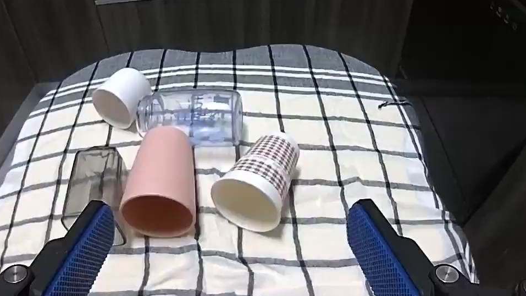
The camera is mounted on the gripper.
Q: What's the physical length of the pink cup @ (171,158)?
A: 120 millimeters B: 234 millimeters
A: A: 120 millimeters
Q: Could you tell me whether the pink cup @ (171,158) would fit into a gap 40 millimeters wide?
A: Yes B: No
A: B: No
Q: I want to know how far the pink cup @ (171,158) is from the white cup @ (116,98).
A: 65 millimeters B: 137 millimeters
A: B: 137 millimeters
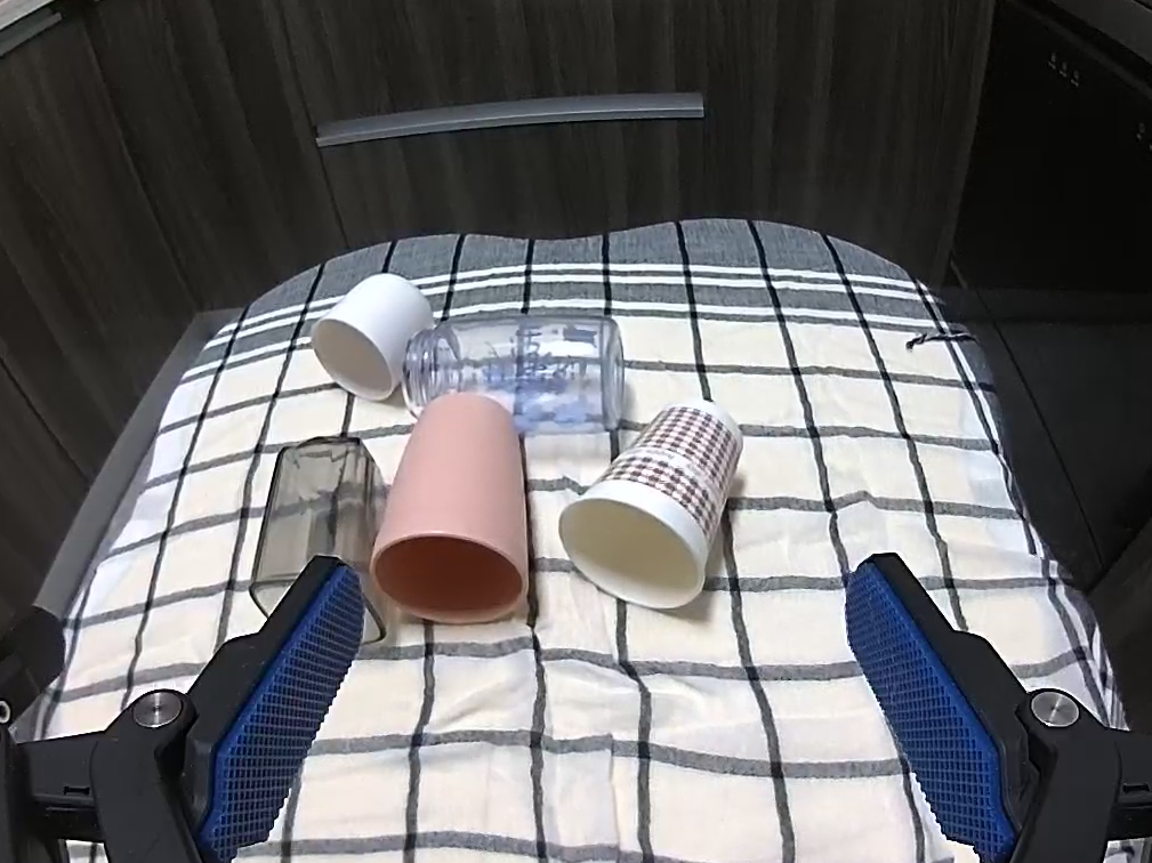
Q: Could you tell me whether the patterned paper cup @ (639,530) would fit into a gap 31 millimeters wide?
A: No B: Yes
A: A: No
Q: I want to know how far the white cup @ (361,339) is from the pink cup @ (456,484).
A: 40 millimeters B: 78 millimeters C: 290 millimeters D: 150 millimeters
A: D: 150 millimeters
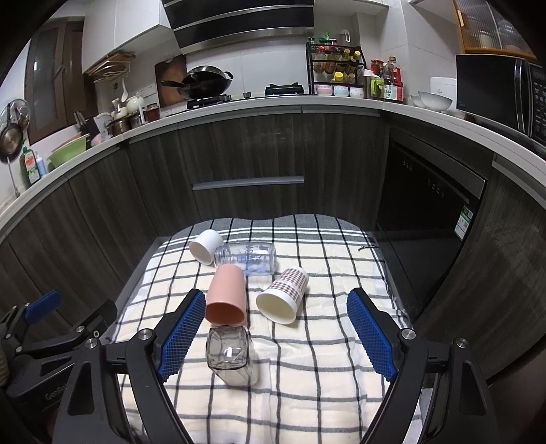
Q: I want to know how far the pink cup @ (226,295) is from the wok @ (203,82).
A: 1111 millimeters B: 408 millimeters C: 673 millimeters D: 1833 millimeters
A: A: 1111 millimeters
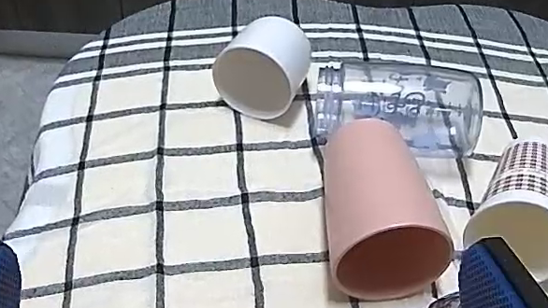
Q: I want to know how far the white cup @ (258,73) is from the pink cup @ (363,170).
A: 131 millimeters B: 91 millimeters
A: A: 131 millimeters
